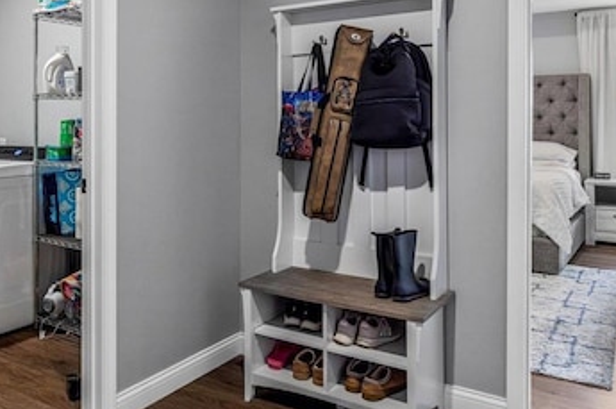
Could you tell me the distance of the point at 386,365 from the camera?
243 centimetres

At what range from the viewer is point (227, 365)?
3127 millimetres

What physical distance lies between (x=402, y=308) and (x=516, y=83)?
0.98 m

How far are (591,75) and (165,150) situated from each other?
17.4ft

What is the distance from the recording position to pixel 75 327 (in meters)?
3.25

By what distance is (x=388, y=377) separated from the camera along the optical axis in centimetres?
257

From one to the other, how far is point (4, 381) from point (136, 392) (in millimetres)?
772

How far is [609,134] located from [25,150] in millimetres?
5599

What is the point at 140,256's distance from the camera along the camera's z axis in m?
2.58

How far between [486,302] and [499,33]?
1.09 metres

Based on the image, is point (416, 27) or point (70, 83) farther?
point (70, 83)

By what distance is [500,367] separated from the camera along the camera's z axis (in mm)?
2616

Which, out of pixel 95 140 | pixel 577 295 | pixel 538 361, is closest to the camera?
pixel 95 140

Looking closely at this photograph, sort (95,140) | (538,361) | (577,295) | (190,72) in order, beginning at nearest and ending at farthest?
(95,140), (190,72), (538,361), (577,295)

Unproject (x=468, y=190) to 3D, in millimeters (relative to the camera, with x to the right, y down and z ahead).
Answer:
(658, -68, 2609)

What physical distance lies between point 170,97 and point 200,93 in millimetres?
215

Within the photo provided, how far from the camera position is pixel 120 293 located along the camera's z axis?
8.20 ft

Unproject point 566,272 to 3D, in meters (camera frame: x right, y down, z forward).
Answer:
(2.02, 0.51, 5.10)

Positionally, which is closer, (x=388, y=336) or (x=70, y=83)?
(x=388, y=336)

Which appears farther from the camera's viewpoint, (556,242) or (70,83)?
(556,242)

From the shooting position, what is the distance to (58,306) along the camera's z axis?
3.34 meters

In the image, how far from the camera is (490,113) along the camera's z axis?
2.53m

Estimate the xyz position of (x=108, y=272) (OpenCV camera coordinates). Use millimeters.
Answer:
(-806, 270, 2412)
